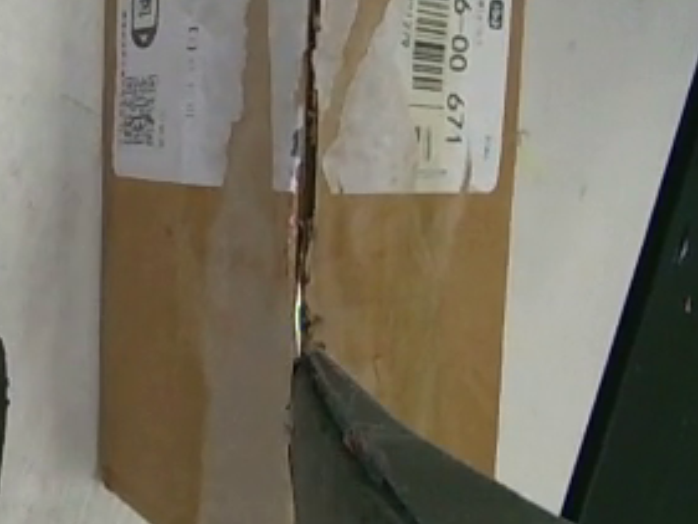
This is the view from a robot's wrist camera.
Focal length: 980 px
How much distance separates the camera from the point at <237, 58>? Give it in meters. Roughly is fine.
0.20 m.

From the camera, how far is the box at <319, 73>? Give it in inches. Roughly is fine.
8 in.

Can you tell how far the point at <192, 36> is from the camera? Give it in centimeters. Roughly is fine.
21 cm.

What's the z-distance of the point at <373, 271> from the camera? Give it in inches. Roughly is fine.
8 in.

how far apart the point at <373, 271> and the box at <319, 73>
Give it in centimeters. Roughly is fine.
4 cm.

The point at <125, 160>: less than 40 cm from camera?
Yes.

